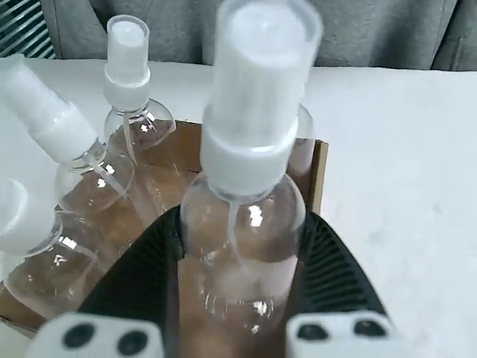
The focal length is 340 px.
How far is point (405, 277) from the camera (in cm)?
21.8
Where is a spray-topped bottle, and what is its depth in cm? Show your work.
Position in the image: (139, 123)
Endpoints: (104, 124), (164, 106)
Span in pixels = √((164 − 104)² + (124 − 106)²) = 63 px
Real span ≈ 3.4 cm
Distance from the camera = focal length × real span / span in pixels = 340 × 3.4 / 63 = 18.3 cm
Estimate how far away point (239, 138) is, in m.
0.084
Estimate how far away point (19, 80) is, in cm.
12.4
